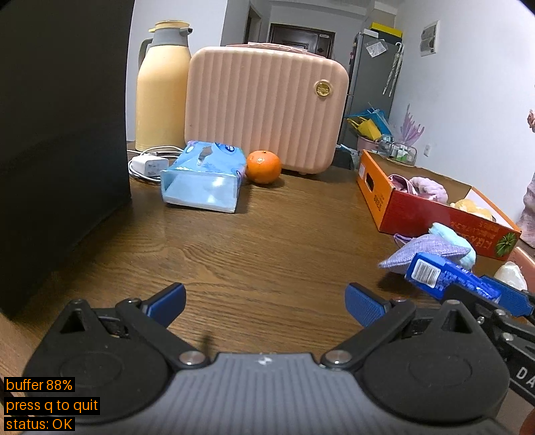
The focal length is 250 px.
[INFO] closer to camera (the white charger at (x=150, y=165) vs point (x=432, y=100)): the white charger at (x=150, y=165)
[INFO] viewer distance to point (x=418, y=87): 1.8 m
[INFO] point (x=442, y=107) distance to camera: 1.4 m
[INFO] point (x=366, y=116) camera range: 2.4 m
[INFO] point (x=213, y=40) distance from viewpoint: 2.1 m
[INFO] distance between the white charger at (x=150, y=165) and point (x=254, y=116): 0.2 m
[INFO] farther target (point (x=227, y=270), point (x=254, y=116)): point (x=254, y=116)
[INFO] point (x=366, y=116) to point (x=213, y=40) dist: 1.8 m
